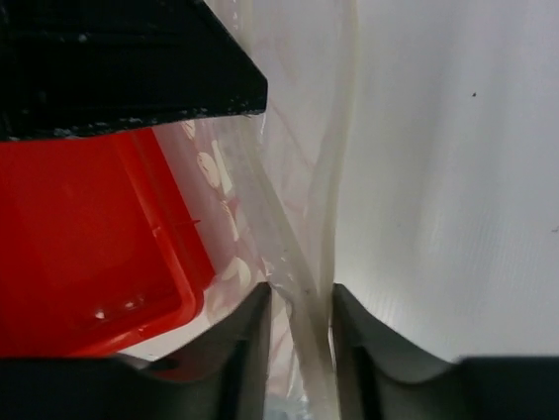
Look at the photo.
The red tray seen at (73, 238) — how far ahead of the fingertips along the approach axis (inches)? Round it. I'd say 7 in.
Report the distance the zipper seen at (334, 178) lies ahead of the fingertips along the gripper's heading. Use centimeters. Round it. Something like 17 cm.
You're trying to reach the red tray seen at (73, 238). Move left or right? It's left for the red tray seen at (73, 238).
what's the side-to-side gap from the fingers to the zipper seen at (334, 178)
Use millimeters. Estimate: 28 mm right.
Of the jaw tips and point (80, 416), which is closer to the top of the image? The jaw tips are nearer the top of the image than point (80, 416).
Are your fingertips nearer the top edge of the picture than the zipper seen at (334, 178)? No.
